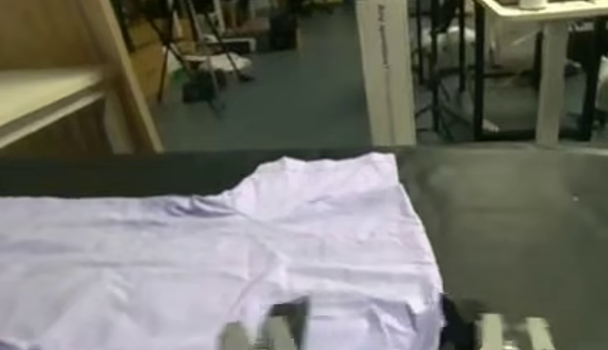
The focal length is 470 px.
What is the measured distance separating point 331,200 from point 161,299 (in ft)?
0.57

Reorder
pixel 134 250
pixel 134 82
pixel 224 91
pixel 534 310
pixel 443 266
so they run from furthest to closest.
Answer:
pixel 224 91, pixel 134 82, pixel 134 250, pixel 443 266, pixel 534 310

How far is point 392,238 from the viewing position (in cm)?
37.5

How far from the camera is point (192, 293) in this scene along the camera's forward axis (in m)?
0.36

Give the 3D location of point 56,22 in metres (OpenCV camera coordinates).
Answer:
(-0.744, -0.460, 1.533)

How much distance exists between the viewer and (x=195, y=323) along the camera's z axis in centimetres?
32.8

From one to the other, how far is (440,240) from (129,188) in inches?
13.83

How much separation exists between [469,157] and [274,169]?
0.21 metres

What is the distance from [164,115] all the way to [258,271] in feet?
11.31

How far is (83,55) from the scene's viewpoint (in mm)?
1573

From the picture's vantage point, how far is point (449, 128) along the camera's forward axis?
8.118ft

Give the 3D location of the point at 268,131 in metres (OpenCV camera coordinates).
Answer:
(-0.212, -0.271, 3.029)

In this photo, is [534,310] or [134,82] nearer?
[534,310]

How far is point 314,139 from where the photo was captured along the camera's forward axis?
2787 mm

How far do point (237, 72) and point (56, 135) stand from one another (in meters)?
3.11

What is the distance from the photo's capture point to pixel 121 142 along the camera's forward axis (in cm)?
133.9

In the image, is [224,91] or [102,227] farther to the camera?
[224,91]

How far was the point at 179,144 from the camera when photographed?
3060 mm

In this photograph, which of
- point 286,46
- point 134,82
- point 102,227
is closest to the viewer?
point 102,227

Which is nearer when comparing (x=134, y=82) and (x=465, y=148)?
(x=465, y=148)

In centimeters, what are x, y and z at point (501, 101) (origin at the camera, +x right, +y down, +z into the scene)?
(122.5, -45.9, 284.1)

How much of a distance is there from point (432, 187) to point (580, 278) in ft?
0.55

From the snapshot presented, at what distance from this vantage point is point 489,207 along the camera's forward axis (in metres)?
0.40
